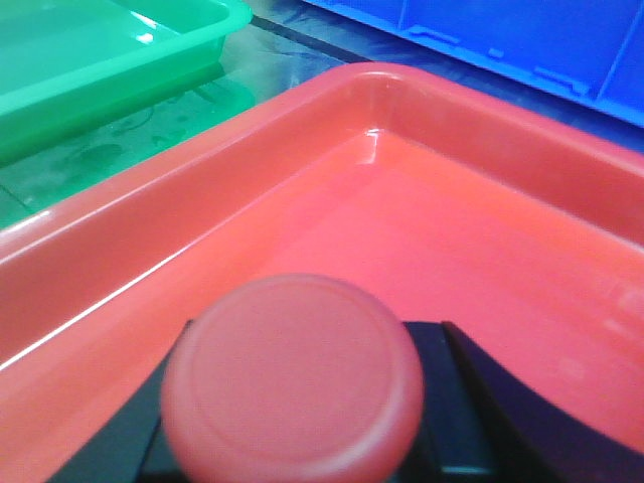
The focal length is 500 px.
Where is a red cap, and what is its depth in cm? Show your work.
Location: (293, 377)
Opposite edges: (164, 378), (423, 378)
Apparent size = 423 - 164 = 259 px
Actual size ≈ 3.7 cm
Depth = focal length · actual size / apparent size = 500 · 3.7 / 259 = 7.1 cm
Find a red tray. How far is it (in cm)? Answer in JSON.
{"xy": [453, 230], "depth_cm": 21.7}
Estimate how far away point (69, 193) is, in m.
0.223
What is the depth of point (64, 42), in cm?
32.6
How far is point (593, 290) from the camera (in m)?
0.196
